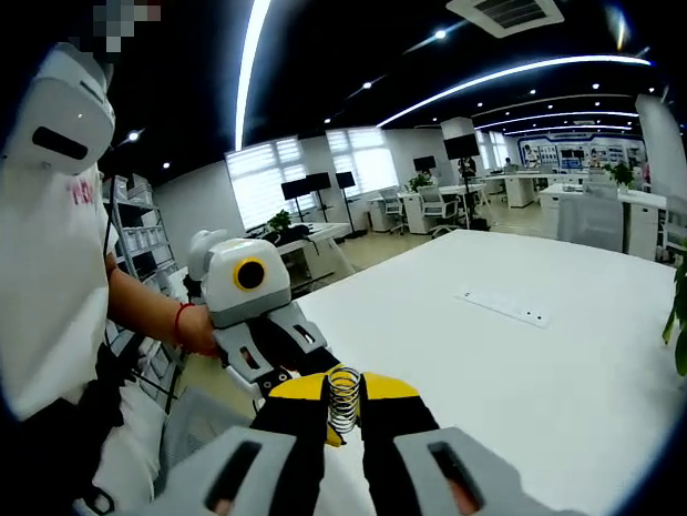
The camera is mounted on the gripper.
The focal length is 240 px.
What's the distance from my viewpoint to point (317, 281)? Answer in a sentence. The depth of point (317, 281) is 318 centimetres.
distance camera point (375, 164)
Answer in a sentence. The depth of point (375, 164) is 525 centimetres.
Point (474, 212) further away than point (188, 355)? Yes
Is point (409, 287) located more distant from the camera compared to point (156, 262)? No
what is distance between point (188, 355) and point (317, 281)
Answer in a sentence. In the real scene, point (188, 355) and point (317, 281) are separated by 195 centimetres, point to point.
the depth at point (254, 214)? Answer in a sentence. Point (254, 214) appears at a camera distance of 435 centimetres.
